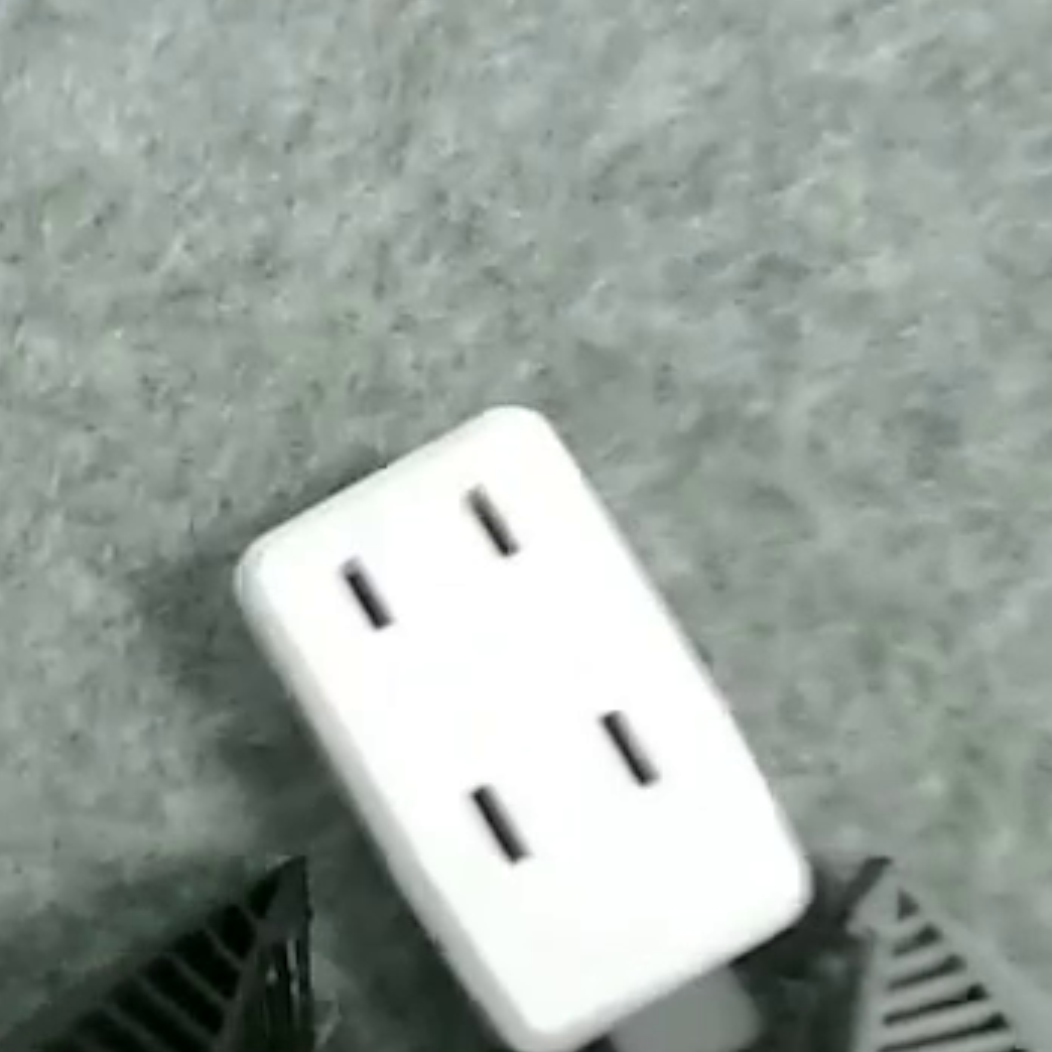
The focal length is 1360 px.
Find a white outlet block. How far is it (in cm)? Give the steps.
Position in the image: (524, 757)
Edges: (385, 861), (707, 675)
Size in pixels = sqrt((707 - 385)**2 + (861 - 675)**2) = 372 px
Actual size ~ 3.0 cm
Depth = focal length * actual size / size in pixels = 1360 * 3.0 / 372 = 11.0 cm
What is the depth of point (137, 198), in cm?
14.2
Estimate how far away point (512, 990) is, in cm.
10.5
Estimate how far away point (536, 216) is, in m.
0.138
